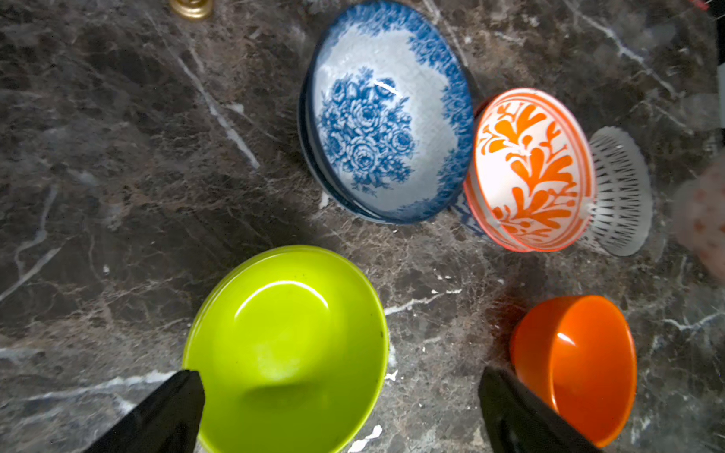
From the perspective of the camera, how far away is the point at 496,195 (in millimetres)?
265

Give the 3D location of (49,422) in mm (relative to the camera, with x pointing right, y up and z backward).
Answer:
(-171, -100, -148)

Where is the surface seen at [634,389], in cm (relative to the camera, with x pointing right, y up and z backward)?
(23.3, -13.2, -27.3)

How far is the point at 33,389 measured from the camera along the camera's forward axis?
0.477ft

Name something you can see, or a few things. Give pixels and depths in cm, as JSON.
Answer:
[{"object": "lime bowl", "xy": [288, 349], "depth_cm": 19.7}]

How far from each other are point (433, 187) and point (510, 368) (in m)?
0.206

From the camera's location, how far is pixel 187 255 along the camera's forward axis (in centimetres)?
18.1

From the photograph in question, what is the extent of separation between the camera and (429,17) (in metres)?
0.278

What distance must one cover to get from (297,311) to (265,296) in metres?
0.024

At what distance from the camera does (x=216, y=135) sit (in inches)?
7.54

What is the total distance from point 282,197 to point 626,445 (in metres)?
0.469

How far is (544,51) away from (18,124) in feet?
1.545

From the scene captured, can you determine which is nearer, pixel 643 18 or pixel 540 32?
pixel 540 32

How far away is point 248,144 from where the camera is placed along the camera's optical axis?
200mm

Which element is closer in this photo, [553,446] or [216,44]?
[553,446]

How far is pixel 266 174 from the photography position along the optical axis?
205mm

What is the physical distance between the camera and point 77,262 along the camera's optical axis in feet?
0.512
